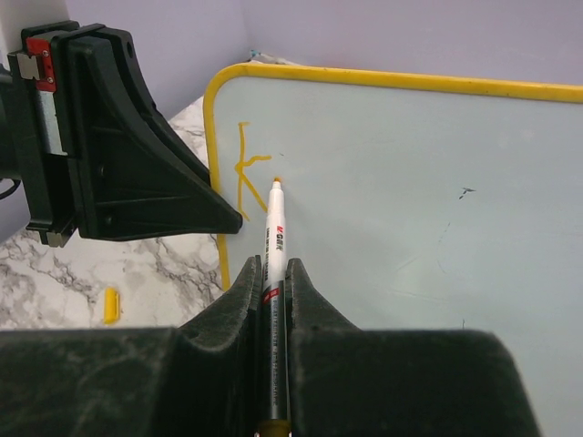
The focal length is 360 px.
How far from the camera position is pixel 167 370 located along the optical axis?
0.127ft

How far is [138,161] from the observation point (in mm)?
183

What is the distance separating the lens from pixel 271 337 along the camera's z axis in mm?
103

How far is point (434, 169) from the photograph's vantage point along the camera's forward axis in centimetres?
16.8

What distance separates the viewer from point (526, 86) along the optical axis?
14.0cm

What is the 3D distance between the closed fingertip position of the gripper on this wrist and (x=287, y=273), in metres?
0.016

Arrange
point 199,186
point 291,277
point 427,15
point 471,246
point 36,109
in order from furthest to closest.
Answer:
point 427,15 → point 199,186 → point 471,246 → point 36,109 → point 291,277

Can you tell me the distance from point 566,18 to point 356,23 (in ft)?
0.879

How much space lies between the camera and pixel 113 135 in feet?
0.562

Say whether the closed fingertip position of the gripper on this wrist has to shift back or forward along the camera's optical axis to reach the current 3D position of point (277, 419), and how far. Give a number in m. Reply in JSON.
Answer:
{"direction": "back", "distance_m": 0.066}

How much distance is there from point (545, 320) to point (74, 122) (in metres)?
0.251

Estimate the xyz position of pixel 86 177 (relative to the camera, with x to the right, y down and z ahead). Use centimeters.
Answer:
(-10.1, -2.1, 17.2)

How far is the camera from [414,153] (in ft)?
0.550

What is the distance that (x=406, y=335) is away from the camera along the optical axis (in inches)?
1.32

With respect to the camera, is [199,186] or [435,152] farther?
[199,186]

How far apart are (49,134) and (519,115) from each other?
201mm

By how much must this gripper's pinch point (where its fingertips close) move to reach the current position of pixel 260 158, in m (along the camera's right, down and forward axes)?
(-0.012, -0.054, 0.047)

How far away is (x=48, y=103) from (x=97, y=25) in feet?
0.170

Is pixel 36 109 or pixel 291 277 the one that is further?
pixel 36 109

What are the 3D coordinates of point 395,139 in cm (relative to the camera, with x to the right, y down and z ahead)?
(4.8, -3.8, 16.8)

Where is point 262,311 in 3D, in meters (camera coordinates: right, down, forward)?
(-0.010, 0.027, 0.108)

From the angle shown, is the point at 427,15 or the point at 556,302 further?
the point at 427,15

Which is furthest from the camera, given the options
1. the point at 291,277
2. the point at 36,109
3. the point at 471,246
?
the point at 471,246

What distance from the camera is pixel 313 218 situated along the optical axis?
8.00 inches

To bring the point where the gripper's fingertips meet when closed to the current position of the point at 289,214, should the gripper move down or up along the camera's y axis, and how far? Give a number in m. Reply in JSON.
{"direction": "up", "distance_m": 0.023}

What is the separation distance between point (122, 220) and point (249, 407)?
15.6cm

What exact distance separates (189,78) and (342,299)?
0.563 metres
